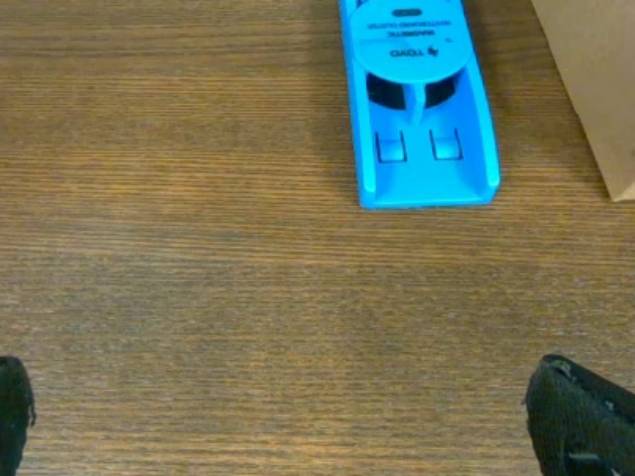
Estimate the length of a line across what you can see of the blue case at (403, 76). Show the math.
Actual size ≈ 5.3 cm
Edges: (349, 82), (479, 69)
Size in pixels = √((479 - 349)² + (82 - 69)²) = 131 px
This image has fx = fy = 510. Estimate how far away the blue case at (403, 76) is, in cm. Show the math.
Depth = focal length × actual size / size in pixels = 510 × 5.3 / 131 = 20.6 cm
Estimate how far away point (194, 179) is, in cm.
21.6
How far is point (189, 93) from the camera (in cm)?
23.9
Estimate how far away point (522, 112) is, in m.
0.226
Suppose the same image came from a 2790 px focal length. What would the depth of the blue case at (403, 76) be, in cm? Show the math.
Depth = focal length × actual size / size in pixels = 2790 × 5.3 / 131 = 112.9 cm
